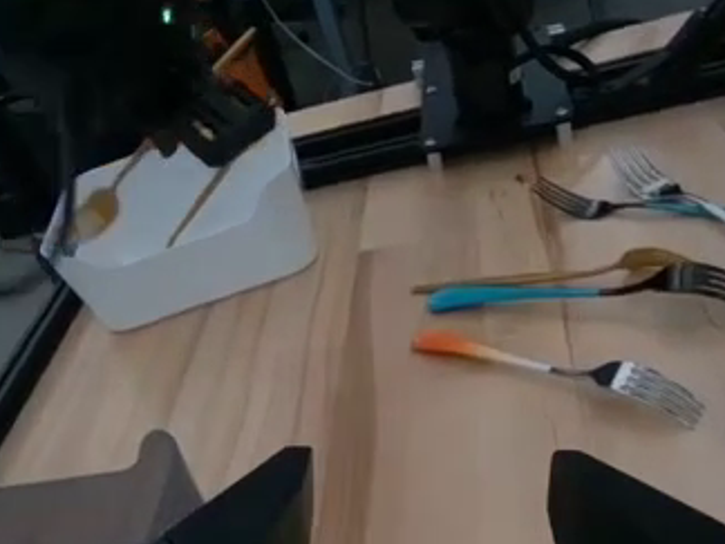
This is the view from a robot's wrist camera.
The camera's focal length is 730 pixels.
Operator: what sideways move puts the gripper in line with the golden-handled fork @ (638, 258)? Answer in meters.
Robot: 0.142 meters to the right
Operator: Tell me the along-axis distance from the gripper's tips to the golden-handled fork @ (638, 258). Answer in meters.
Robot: approximately 0.326 meters
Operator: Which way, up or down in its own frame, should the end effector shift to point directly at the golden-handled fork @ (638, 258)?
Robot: down
